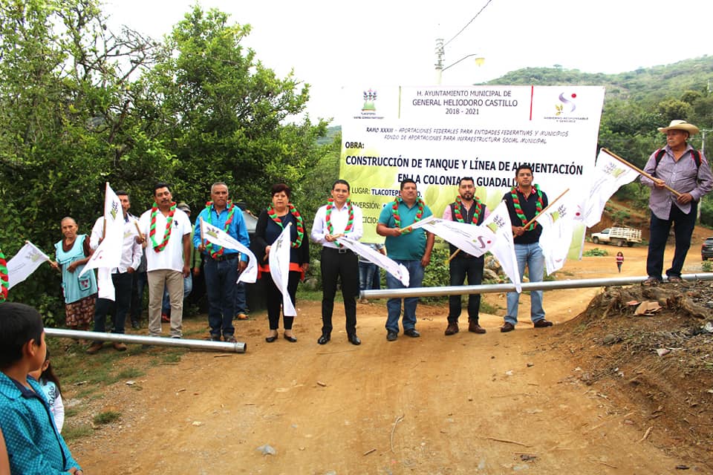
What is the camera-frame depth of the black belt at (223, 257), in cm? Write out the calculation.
Edge pixels: (205, 257), (238, 256)
Physical size across the line of sight ≈ 42.2 cm
Apparent size = √((238 − 205)² + (257 − 256)²) = 33 px
Focal length ≈ 570 px
Depth = focal length × physical size / apparent size = 570 × 42.2 / 33 = 728.9 cm
